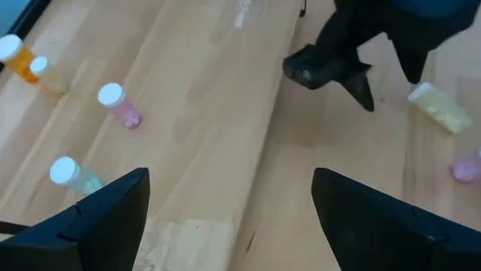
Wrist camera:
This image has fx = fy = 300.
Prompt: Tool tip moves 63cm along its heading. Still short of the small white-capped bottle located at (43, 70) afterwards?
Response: No

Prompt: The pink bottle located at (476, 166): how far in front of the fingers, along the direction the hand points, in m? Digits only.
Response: 0.160

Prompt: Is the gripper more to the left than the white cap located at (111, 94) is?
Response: No

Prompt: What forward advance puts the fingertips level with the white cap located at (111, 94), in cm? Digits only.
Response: 21.2

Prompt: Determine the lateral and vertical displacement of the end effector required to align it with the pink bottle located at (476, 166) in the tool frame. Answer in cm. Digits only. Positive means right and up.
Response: 25.1, -7.1

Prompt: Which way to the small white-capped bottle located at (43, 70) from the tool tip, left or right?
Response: left

